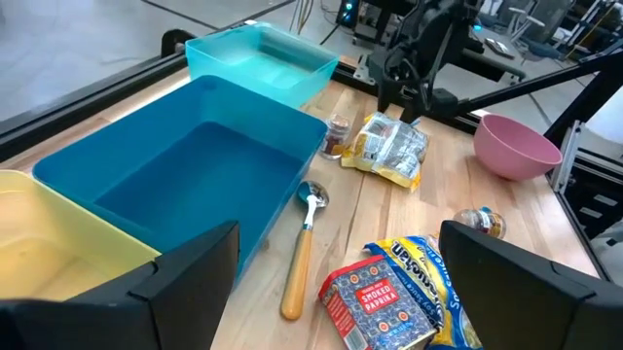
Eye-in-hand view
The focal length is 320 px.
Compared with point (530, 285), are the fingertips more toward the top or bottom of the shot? top
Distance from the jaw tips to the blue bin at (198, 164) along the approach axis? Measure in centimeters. 27.7 cm
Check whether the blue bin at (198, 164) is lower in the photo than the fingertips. no
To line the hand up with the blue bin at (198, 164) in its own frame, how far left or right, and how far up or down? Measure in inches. 6.1 in left, then 2.5 in down
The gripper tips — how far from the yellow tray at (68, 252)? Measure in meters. 0.277 m
